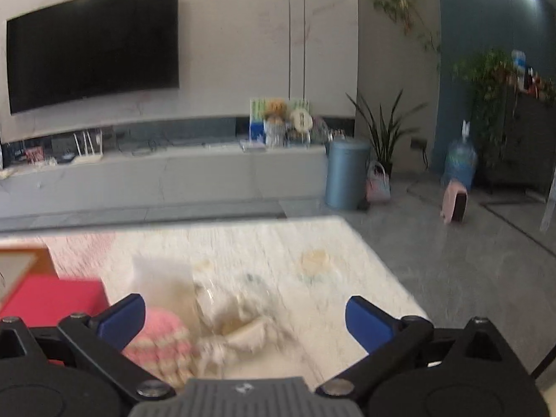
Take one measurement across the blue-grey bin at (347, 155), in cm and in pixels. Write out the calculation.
True span ≈ 22.9 cm
Opposite edges: (327, 172), (367, 174)
Span in pixels = √((367 − 327)² + (174 − 172)²) = 40 px
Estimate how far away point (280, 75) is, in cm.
181.6
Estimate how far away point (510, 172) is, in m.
2.016
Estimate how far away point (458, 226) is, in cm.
158.6
